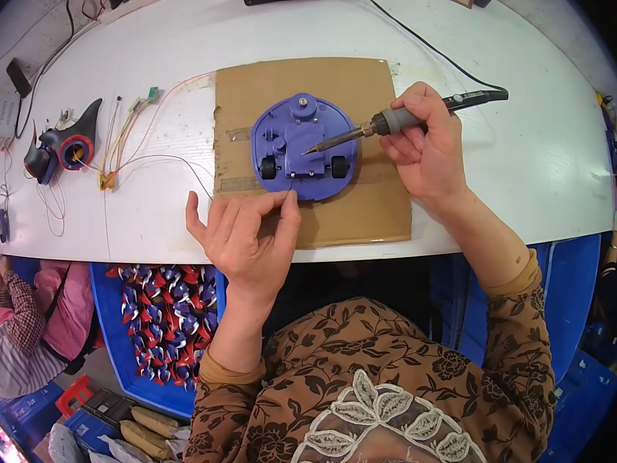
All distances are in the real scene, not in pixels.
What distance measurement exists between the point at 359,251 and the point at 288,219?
0.318ft

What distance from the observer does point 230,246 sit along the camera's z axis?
0.594 feet

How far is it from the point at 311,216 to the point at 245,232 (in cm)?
8.8

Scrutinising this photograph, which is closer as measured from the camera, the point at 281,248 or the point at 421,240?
the point at 281,248

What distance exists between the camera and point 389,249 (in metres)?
0.262

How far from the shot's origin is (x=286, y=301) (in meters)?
0.484

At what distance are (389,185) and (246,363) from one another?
27.8 cm

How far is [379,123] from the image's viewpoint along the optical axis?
0.567ft

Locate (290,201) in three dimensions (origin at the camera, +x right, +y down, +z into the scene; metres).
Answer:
(-0.016, -0.027, 0.211)

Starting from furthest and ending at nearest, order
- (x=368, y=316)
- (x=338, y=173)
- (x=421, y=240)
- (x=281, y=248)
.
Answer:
1. (x=368, y=316)
2. (x=421, y=240)
3. (x=338, y=173)
4. (x=281, y=248)

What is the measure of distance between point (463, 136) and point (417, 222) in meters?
0.141

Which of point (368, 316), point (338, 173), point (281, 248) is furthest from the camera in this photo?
point (368, 316)

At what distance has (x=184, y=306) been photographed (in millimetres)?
526

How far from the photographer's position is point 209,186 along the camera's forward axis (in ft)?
0.818

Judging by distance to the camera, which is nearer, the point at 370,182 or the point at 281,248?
the point at 281,248

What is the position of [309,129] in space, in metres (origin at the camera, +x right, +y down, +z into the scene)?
(0.002, -0.099, 0.215)

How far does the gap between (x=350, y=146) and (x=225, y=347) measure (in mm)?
272

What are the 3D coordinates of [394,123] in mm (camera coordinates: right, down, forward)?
(71, -88, 170)

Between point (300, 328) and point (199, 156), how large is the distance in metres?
0.290

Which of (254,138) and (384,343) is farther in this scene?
(384,343)

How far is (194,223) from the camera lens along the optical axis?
216 millimetres

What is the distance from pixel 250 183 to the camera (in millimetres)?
244

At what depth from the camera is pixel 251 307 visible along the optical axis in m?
0.230
